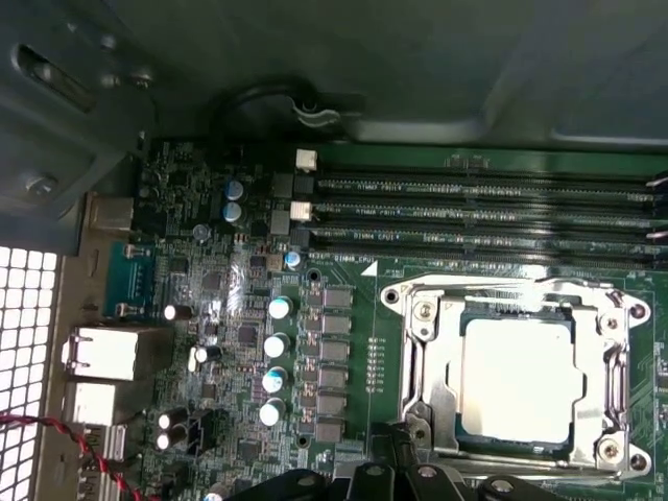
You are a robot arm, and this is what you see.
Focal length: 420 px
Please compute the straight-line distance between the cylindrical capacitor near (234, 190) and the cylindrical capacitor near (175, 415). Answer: 9.4 cm
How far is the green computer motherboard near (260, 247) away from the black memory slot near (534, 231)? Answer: 11.2 cm
